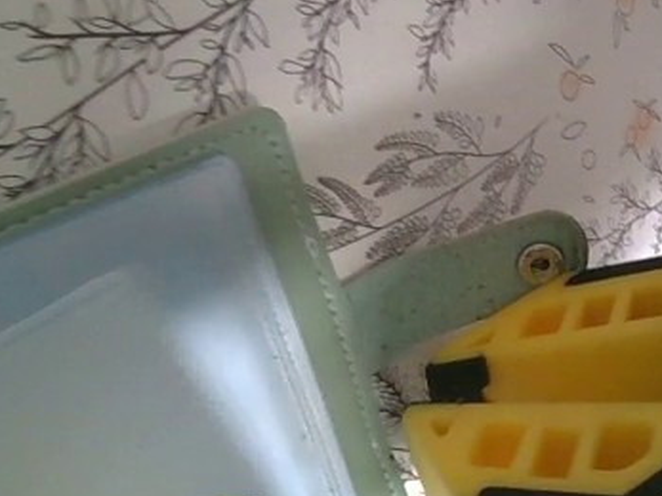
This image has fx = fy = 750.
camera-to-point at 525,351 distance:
14.8 cm
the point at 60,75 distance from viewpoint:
12.1 cm
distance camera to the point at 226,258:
13.7 cm
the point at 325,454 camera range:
15.4 cm
